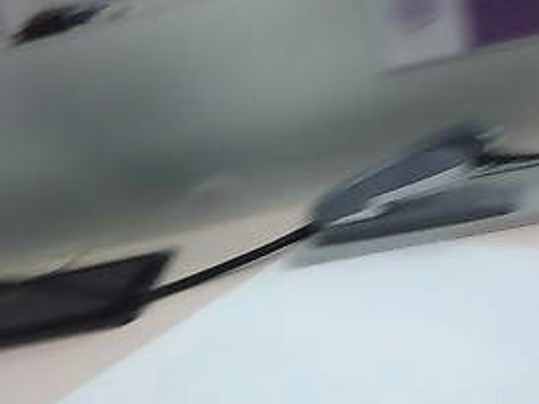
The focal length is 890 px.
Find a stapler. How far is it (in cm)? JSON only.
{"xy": [449, 186], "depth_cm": 58.3}
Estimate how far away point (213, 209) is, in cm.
71.1
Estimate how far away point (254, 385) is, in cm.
47.1
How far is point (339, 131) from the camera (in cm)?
66.8
